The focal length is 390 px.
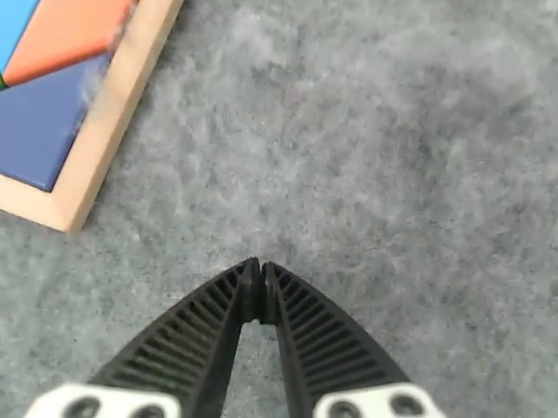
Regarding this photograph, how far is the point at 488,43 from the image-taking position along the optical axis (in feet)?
0.478

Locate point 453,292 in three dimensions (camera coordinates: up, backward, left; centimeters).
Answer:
(-3.1, -13.9, -6.3)

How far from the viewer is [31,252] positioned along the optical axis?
5.15 inches

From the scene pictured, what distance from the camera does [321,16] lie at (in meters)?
0.141

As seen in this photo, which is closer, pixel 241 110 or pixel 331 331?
pixel 331 331

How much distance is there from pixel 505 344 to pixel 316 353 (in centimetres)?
8.9

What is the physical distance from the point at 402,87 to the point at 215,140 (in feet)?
0.228

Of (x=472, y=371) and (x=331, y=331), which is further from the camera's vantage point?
(x=472, y=371)

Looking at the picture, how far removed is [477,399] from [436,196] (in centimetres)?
7.2

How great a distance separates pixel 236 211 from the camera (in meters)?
0.136

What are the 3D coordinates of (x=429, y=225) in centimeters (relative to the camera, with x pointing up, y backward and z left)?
(-0.8, -14.0, -5.5)

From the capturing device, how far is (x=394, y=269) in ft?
0.454

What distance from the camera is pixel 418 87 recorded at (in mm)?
143

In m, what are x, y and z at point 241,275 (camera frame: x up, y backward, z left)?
(-0.021, -0.116, 0.010)

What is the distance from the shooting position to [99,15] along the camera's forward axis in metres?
0.132

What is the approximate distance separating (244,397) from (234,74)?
0.360ft

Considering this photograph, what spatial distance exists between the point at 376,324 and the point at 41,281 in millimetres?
113

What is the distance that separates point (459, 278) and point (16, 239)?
15.1 cm

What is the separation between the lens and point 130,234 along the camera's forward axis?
0.439 feet

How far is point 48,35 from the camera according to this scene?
0.427 feet

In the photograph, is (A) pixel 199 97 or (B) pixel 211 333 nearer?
(B) pixel 211 333
